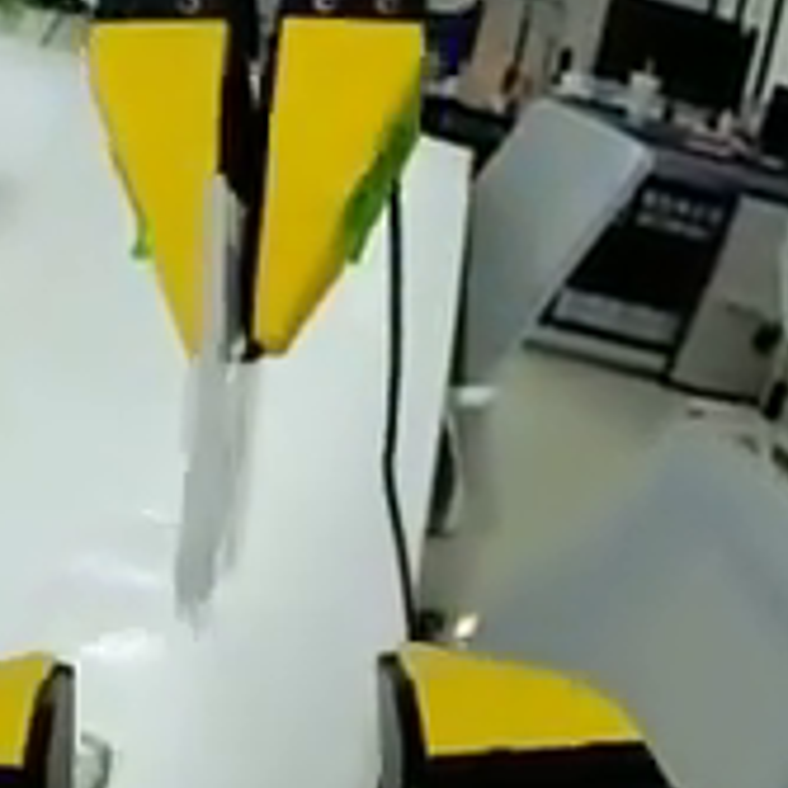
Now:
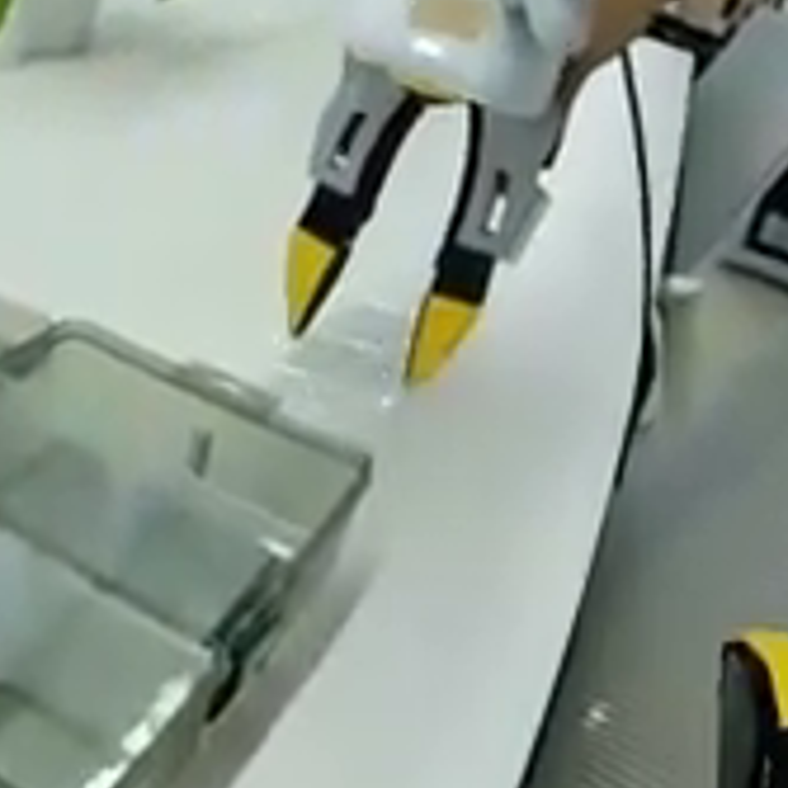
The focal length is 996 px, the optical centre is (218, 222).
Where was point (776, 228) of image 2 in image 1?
[570, 305]
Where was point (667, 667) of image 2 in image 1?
out of view
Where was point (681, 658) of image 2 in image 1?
out of view
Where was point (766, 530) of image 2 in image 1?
hidden
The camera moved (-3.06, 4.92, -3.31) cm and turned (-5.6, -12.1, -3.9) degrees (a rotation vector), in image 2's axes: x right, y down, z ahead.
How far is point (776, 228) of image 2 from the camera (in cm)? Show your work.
In image 1: (570, 305)
Lens distortion: too large to triangulate
Depth ≈ 277.7 cm
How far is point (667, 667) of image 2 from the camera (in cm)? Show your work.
In image 1: out of view, so can't triangulate
Depth ≈ 26.5 cm
